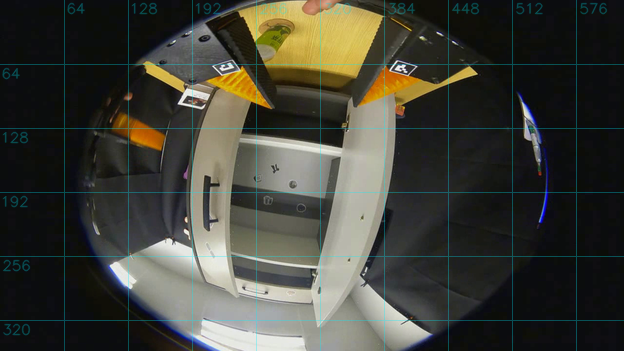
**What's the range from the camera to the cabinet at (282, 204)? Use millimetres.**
~703 millimeters

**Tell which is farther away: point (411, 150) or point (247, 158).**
point (411, 150)

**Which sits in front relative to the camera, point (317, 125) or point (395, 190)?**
point (317, 125)

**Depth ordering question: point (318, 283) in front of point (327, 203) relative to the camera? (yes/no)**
yes

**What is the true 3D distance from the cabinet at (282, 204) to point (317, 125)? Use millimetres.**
~445 millimeters

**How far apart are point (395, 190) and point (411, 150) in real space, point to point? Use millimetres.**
~339 millimeters

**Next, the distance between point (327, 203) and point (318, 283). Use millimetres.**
~355 millimeters

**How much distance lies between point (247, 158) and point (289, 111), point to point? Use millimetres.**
~316 millimeters

